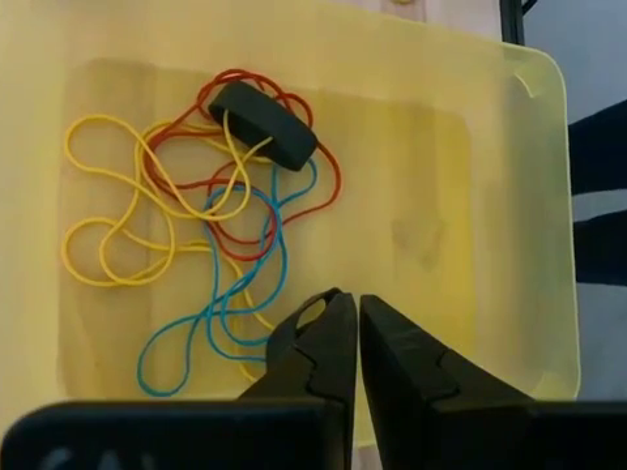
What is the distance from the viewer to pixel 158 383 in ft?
0.676

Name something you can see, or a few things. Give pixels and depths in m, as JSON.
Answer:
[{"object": "small dark block", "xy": [261, 123], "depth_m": 0.210}]

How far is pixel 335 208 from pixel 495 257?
12.1 centimetres

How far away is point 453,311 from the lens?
0.880 feet

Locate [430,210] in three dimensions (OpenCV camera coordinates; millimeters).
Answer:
(74, -15, 269)

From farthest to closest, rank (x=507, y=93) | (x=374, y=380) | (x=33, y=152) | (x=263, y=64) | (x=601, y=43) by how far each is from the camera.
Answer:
(x=601, y=43), (x=507, y=93), (x=263, y=64), (x=33, y=152), (x=374, y=380)

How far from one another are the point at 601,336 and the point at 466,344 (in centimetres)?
144.0

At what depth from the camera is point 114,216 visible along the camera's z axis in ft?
0.678

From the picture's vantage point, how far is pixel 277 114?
0.698 ft

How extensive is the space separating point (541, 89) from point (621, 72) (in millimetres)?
1821

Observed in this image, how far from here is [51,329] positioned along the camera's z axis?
0.194 meters

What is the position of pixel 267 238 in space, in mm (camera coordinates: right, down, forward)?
(-25, 2, 230)

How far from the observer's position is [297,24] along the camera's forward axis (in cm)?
25.0

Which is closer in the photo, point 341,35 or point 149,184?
point 149,184

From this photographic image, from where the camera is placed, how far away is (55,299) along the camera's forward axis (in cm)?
19.5

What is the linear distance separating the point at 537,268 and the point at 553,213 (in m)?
0.039

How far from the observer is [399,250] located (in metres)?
0.259

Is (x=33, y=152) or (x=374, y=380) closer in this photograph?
(x=374, y=380)
